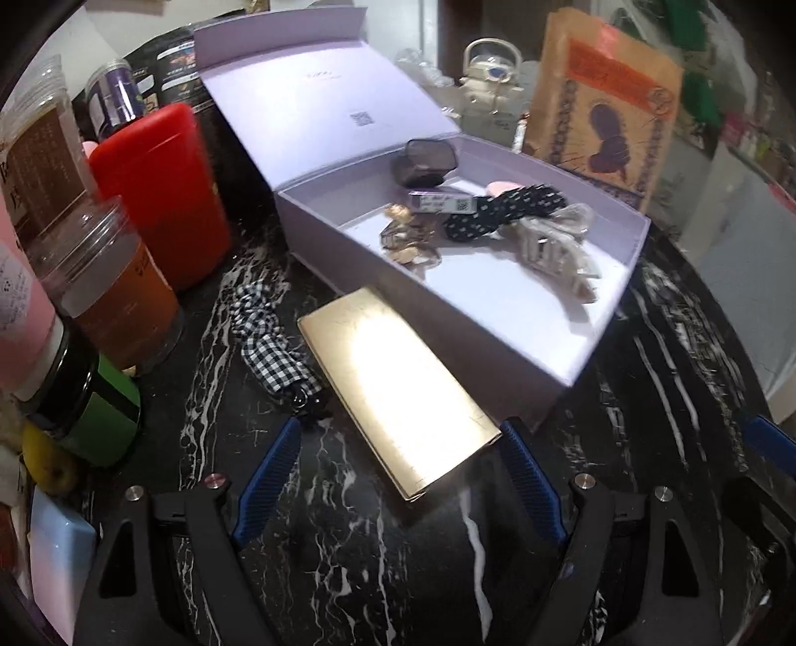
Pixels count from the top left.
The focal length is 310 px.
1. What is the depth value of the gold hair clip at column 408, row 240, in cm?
I'd say 20.9 cm.
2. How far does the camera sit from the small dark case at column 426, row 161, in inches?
I'd estimate 8.6 in.
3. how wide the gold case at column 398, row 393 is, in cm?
Maybe 4.4 cm.
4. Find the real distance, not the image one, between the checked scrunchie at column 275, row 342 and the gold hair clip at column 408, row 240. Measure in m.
That's roughly 0.116 m.
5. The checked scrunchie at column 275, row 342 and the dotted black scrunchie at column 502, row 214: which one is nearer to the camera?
That's the checked scrunchie.
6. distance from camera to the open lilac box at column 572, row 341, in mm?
The depth is 177 mm.
